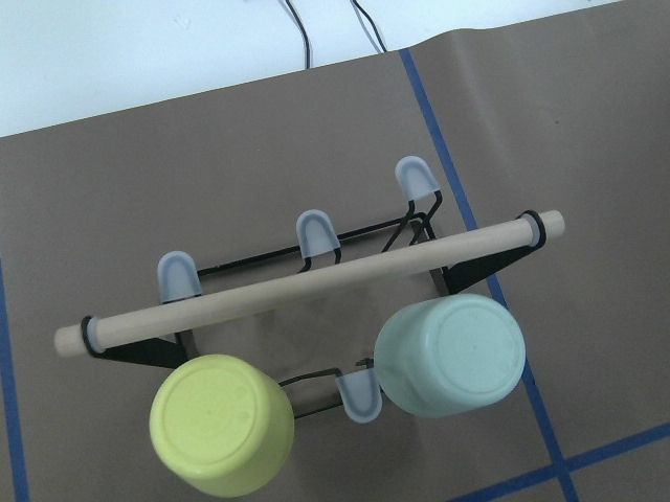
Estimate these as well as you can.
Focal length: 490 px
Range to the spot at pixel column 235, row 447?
22.4 centimetres
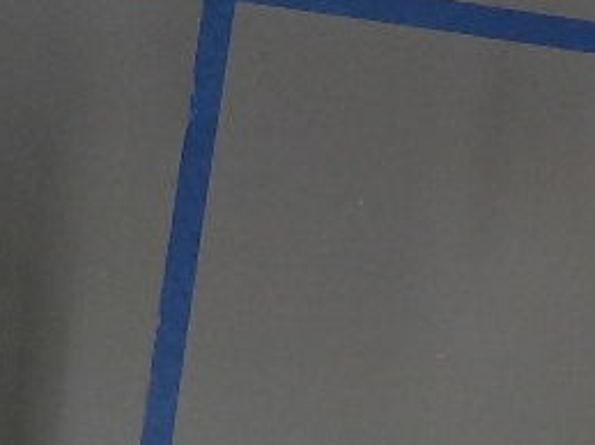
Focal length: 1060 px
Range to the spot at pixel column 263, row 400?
33.5 centimetres
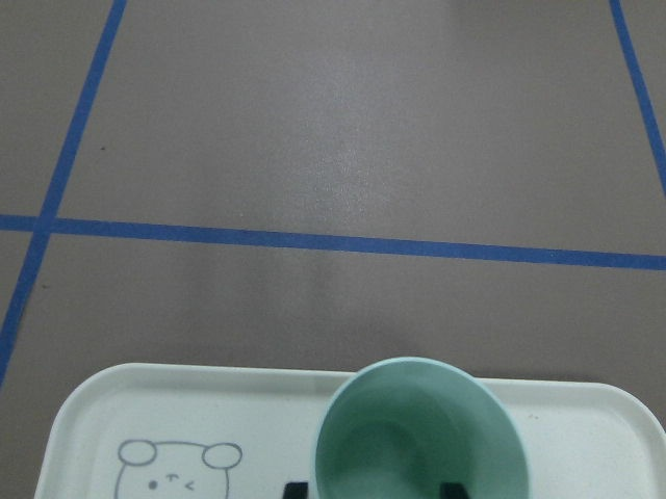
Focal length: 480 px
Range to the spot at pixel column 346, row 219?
29.9 centimetres
